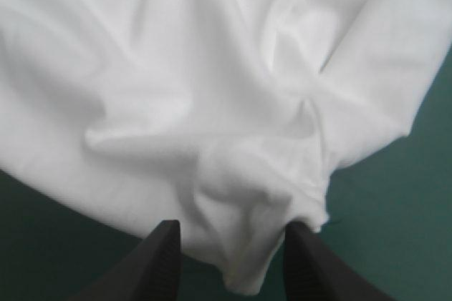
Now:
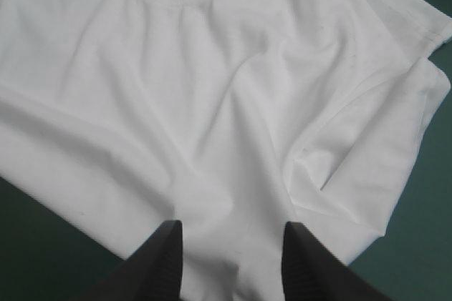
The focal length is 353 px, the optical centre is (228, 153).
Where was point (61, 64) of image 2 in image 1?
out of view
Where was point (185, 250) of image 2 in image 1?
[125, 168]
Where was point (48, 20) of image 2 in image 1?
out of view
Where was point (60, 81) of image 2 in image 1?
out of view
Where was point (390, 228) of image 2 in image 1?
[417, 124]
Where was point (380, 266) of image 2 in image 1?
[403, 175]
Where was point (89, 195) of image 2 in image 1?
out of view
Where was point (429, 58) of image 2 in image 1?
out of view
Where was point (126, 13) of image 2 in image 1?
out of view
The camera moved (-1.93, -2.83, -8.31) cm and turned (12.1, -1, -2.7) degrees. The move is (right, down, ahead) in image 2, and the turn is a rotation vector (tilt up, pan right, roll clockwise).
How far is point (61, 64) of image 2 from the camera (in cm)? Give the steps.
Same point in image 1: out of view, so can't triangulate
Estimated depth ≈ 31.4 cm
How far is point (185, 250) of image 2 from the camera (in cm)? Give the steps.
Same point in image 1: (125, 168)
Lens distortion: small
With the camera's turn undone = (125, 168) rotated by (-12.1, 1, 2.7) degrees = (126, 239)
Disparity in x = 126 - 185 = -59 px
Pixels from centre = 126 - 228 = -102 px
Depth = (focal length · move right - pixels from centre · move ahead) / disparity = (353 · (-1.93) - (-102) · (-8.31)) / (-59) = (-681.29 - 847.62) / (-59) = -1528.91 / (-59) = 25.9 cm
